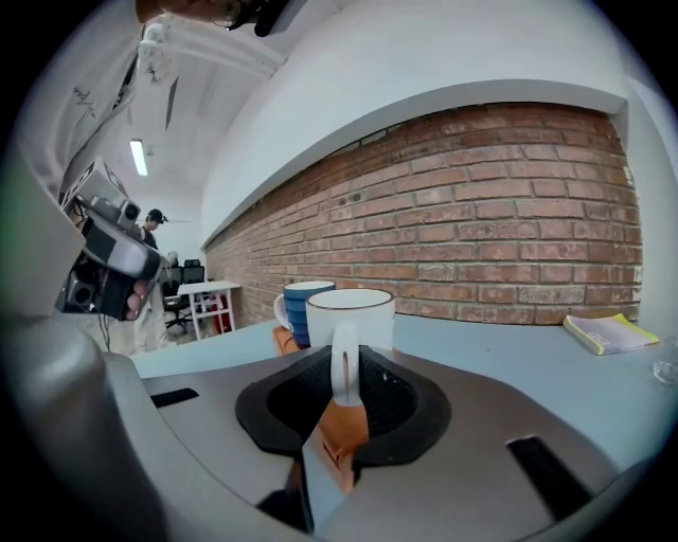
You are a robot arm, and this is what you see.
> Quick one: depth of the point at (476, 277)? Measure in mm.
381 millimetres or so.
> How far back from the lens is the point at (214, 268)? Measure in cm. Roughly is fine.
Around 240 centimetres.
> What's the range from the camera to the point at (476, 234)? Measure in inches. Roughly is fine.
I'd say 15 inches.
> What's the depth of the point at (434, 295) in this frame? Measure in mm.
Roughly 457 millimetres from the viewpoint.
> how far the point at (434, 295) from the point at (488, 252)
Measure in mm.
Estimated: 202 millimetres.
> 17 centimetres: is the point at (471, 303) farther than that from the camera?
Yes
